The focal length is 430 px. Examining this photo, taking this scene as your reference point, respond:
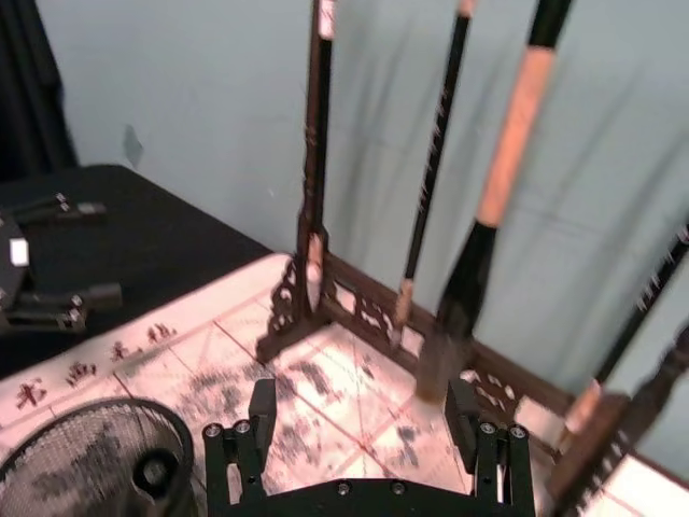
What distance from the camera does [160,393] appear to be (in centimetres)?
34.7

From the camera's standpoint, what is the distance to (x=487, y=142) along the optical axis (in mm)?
330

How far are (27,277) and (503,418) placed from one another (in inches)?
12.85

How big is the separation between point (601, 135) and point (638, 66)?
4.3 centimetres

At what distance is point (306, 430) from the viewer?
32.9 cm

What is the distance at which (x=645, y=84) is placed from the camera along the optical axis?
0.26 m

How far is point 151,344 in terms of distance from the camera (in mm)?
392

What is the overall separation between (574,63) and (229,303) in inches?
14.41

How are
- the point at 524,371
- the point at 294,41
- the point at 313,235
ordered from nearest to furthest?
the point at 524,371 → the point at 313,235 → the point at 294,41

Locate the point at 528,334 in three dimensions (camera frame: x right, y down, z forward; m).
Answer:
(0.162, 0.066, 0.369)

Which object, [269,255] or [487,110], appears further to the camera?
[269,255]

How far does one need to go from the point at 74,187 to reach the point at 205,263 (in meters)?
0.32

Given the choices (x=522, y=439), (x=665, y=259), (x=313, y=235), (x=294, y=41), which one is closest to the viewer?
(x=522, y=439)

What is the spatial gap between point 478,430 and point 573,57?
0.26 metres

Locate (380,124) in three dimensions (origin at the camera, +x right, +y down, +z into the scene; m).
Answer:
(0.035, -0.122, 0.385)

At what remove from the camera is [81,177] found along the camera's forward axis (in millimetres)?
686

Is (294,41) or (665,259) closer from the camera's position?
(665,259)

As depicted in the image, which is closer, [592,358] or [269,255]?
[592,358]

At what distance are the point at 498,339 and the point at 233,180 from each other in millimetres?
377

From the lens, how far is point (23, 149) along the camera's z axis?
78.5cm

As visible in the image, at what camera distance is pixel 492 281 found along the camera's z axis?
37.3cm

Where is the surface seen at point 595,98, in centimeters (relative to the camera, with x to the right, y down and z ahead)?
(16.7, -10.5, 27.6)

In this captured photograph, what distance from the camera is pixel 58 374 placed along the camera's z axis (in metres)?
0.36
